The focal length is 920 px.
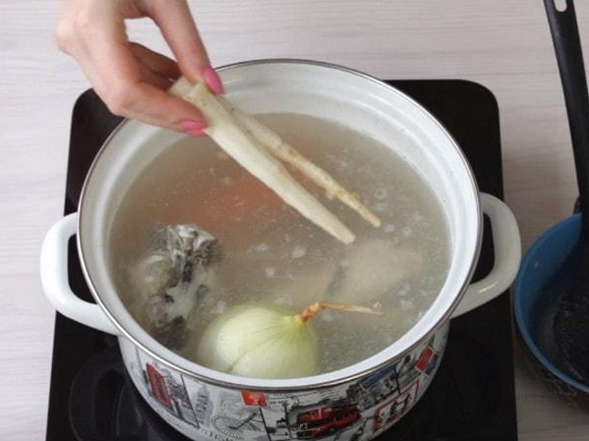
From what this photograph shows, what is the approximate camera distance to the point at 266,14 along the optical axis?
1.00 m

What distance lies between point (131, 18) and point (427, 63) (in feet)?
1.26

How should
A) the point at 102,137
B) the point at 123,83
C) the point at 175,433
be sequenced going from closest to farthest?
the point at 123,83, the point at 175,433, the point at 102,137

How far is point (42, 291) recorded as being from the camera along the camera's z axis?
847mm

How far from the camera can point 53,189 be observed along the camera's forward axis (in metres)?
0.90

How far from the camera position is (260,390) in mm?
577

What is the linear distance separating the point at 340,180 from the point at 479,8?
358 millimetres

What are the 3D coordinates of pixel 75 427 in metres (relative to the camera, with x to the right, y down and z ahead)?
(-0.17, 0.16, 0.72)

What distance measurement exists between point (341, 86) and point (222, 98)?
12cm

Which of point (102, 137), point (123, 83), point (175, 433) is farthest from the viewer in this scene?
point (102, 137)

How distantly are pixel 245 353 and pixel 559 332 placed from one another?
0.30 meters

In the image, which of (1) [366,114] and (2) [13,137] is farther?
(2) [13,137]

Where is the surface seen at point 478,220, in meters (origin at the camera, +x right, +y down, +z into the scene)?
(0.13, 0.00, 0.65)

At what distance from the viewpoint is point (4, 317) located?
835 millimetres

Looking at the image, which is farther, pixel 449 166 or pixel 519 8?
pixel 519 8

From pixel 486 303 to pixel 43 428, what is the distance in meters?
0.38

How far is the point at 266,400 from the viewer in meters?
0.60

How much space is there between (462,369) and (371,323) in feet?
0.41

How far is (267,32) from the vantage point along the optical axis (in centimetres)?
99

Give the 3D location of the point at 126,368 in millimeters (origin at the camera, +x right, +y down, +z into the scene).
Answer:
(-136, 120, 746)

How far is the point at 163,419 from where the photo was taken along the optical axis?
0.74m

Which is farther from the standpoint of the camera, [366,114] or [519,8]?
[519,8]

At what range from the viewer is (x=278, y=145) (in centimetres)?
69
